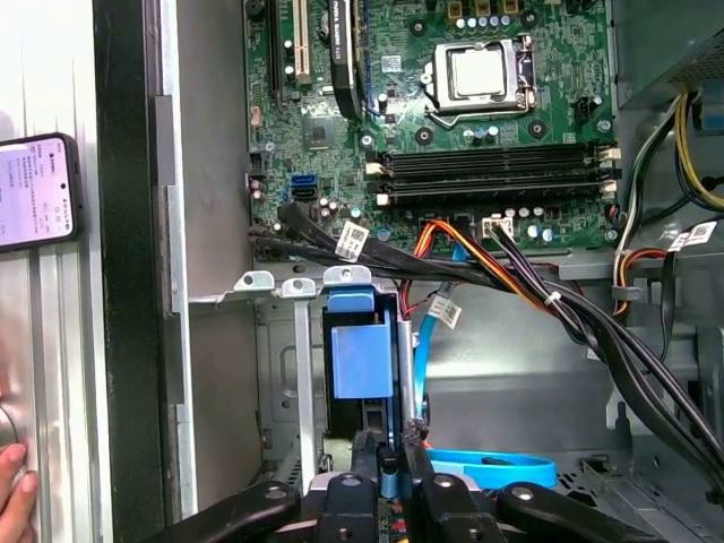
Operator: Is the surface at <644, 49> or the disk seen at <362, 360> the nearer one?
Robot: Going with the disk seen at <362, 360>.
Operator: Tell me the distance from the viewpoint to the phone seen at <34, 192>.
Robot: Estimated at 32.6 centimeters.
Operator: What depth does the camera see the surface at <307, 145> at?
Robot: The depth is 30.5 centimeters.
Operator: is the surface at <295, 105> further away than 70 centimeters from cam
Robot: no
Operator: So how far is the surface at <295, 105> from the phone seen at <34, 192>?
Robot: Straight line: 20.4 centimeters.
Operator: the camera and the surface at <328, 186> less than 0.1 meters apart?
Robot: no
